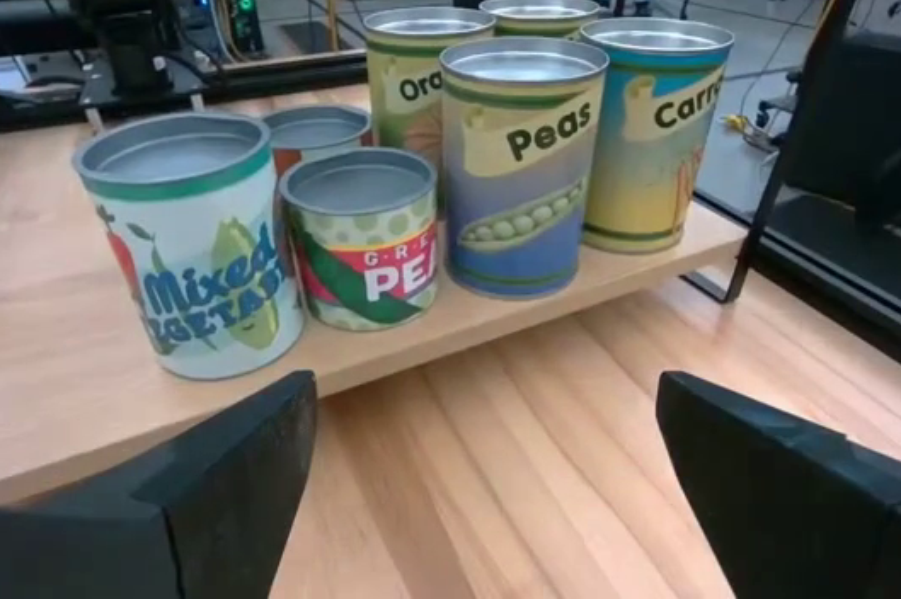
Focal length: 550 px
the cylindrical silver-topped can @ (x=203, y=290) breadth (centimeters)	5.6
longest side of the cylindrical silver-topped can @ (x=203, y=290) (centimeters)	10.4
the cylindrical silver-topped can @ (x=203, y=290) camera distance (centimeters)	19.3
lens-to-shelf board @ (x=45, y=397) distance (centimeters)	21.1
true distance the shelf board @ (x=45, y=397) to the cylindrical silver-topped can @ (x=203, y=290) (centimeters)	8.2
